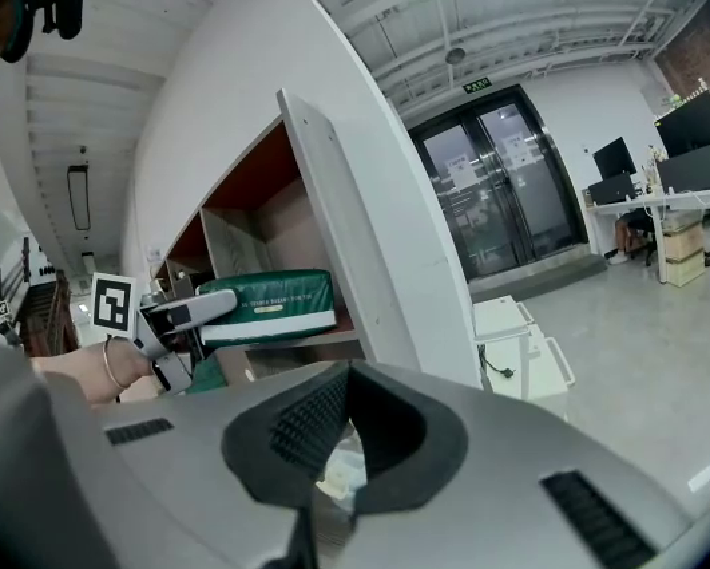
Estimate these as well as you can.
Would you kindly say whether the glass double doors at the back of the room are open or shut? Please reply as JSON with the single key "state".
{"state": "shut"}
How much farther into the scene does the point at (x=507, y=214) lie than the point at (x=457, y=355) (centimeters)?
197
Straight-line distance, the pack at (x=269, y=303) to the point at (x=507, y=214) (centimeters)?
312
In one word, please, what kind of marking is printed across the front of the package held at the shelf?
Text
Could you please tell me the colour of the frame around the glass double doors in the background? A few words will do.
Black
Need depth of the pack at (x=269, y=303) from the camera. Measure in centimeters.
21
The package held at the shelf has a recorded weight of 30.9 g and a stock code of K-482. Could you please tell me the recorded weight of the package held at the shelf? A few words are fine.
30.9 g
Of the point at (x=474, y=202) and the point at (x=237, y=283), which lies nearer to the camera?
point at (x=237, y=283)
